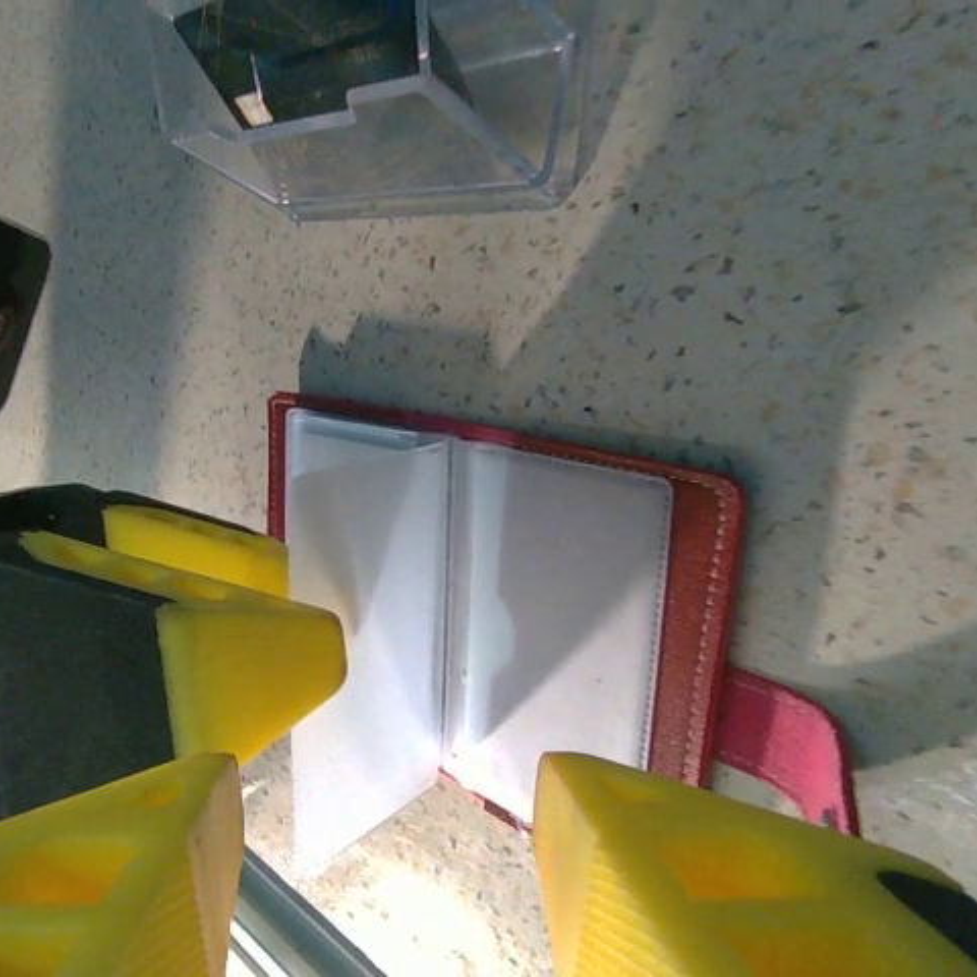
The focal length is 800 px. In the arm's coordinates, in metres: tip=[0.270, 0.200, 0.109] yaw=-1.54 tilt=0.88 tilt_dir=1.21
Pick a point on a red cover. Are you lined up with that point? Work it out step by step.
Red cover: at (772, 733)
Going straight down, the gripper lands at: (758, 612)
Error right in the picture ≈ 0.005 m
Error up in the picture ≈ -0.023 m
Picture right, in the arm's axes = (cos(yaw), sin(yaw)) = (cos(-1.54), sin(-1.54)) = (0.031, -1.000)
Picture up, in the arm's axes = (-sin(yaw), cos(yaw)) = (1.000, 0.031)
Move = error right * picture right + error up * picture up = 0.005 * (0.031, -1.000) + (-0.023) * (1.000, 0.031) = (-0.023, -0.006) m
New position = tip + move = (0.270, 0.200) + (-0.023, -0.006) = (0.247, 0.194) m
Distance to move = sqrt((-0.023)^2 + (-0.006)^2) = 0.024 m
Lined up (within 0.02 m)? 0.024 >= 0.02, so no
